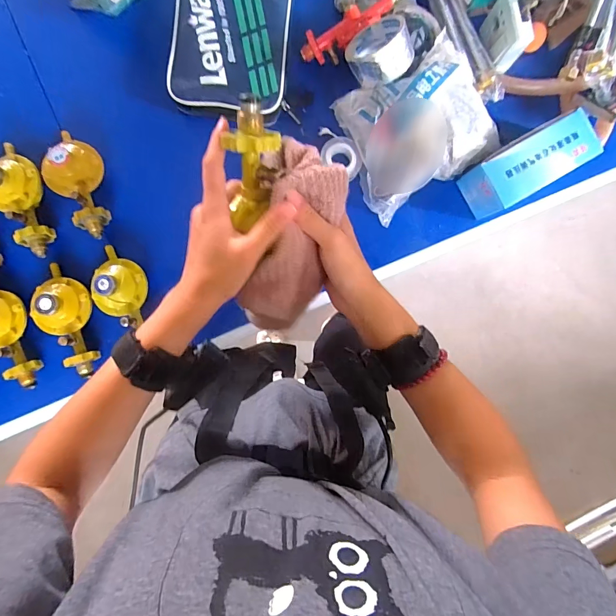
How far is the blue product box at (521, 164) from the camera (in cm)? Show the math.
Endpoints: (465, 200), (592, 126)
Real size ≈ 23.2 cm
Size in pixels = √((592 - 465)² + (200 - 126)²) = 147 px
Focal length ≈ 360 px
Depth = focal length · real size / size in pixels = 360 · 23.2 / 147 = 56.8 cm
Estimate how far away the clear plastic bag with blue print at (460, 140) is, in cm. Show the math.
Endpoints: (360, 184), (484, 103)
Real size ≈ 22.6 cm
Size in pixels = √((484 - 360)² + (184 - 103)²) = 148 px
Depth = focal length · real size / size in pixels = 360 · 22.6 / 148 = 55.0 cm
